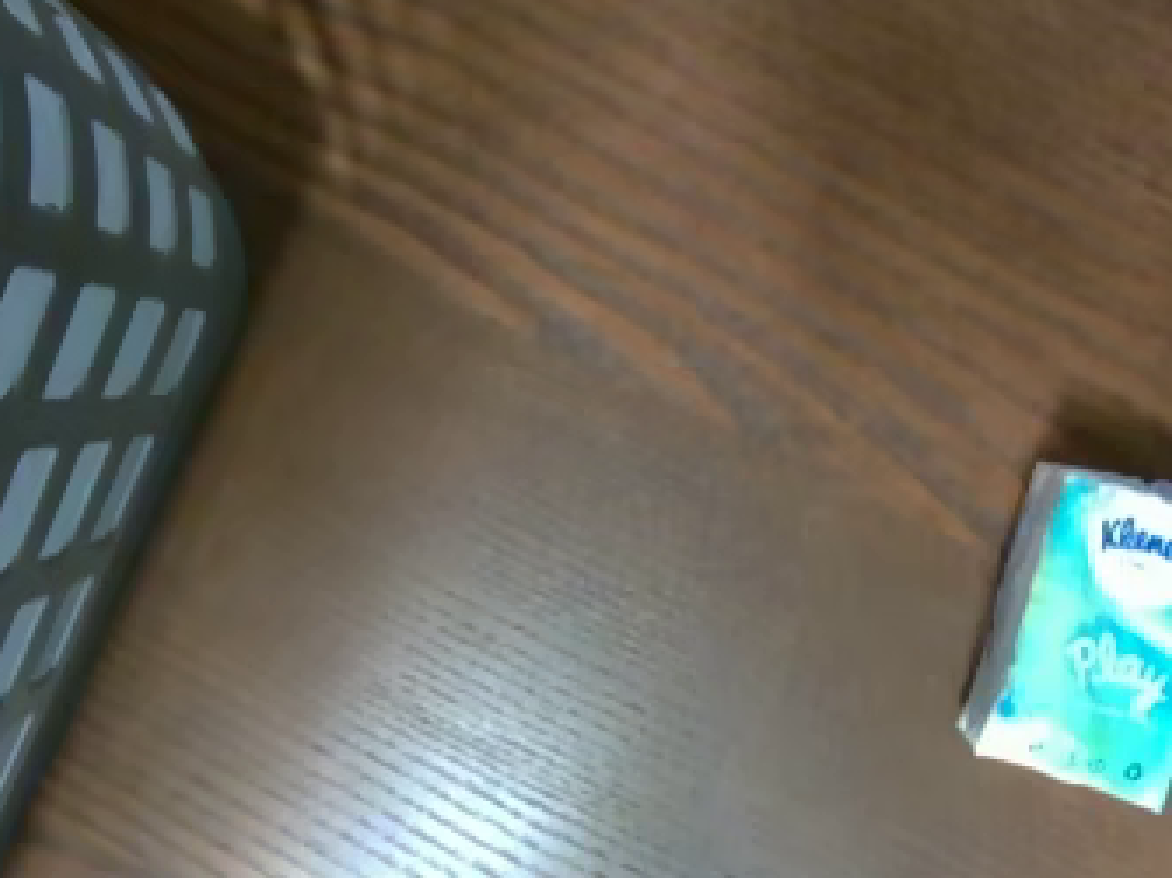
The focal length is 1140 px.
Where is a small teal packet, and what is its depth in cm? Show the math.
Position in the image: (1128, 554)
Edge pixels: (1058, 777), (1150, 484)
Apparent size = √((1150 - 1058)² + (777 - 484)²) = 307 px
Actual size ≈ 7.5 cm
Depth = focal length × actual size / apparent size = 1140 × 7.5 / 307 = 27.9 cm
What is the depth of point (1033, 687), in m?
0.275
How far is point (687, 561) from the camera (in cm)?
30.9
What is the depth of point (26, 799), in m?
0.312
